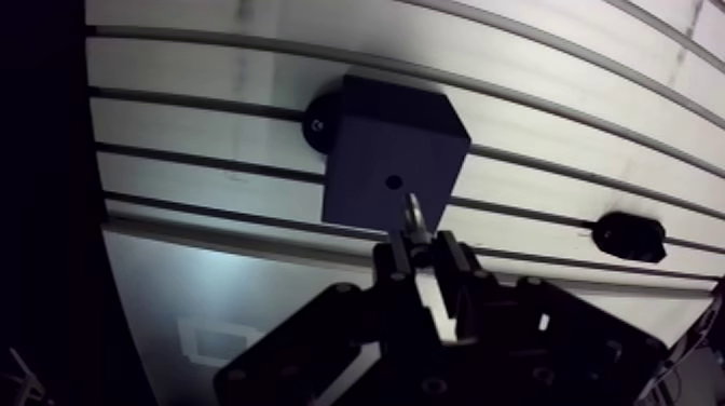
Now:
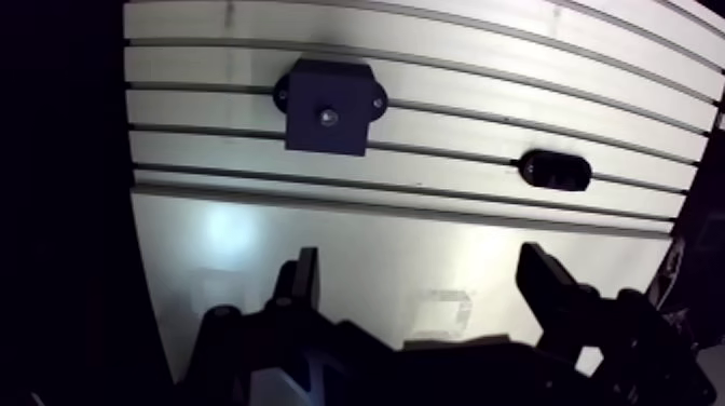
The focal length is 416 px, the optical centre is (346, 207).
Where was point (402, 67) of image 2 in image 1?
[486, 102]
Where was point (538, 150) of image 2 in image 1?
[618, 213]
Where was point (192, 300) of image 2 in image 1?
[182, 343]
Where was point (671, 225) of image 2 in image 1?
[715, 283]
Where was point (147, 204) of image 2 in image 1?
[124, 244]
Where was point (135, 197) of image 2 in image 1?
[109, 234]
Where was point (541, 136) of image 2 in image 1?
[623, 197]
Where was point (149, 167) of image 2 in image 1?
[125, 198]
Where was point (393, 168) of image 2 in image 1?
[449, 225]
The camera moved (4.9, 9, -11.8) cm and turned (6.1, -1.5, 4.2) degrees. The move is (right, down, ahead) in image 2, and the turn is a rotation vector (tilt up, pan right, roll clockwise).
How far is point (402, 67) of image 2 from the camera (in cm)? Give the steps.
In image 1: (486, 102)
Lens distortion: too large to triangulate
Estimated depth ~ 40.9 cm
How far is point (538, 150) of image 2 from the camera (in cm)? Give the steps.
In image 1: (618, 213)
Lens distortion: too large to triangulate
Estimated depth ~ 45.5 cm
